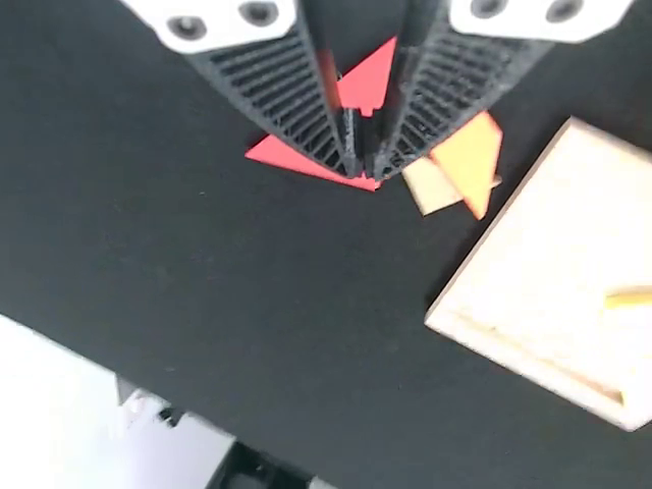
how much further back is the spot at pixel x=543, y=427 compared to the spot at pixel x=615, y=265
6.1 centimeters

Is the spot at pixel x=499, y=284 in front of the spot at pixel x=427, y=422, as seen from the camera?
yep

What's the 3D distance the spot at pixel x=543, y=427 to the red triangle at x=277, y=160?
20.1 centimeters

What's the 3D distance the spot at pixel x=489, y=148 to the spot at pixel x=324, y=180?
7.5 centimeters

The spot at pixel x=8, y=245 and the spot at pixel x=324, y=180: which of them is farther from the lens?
the spot at pixel x=8, y=245

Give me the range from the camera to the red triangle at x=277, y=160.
21.9 centimeters

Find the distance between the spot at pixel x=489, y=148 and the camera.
18.6 centimeters

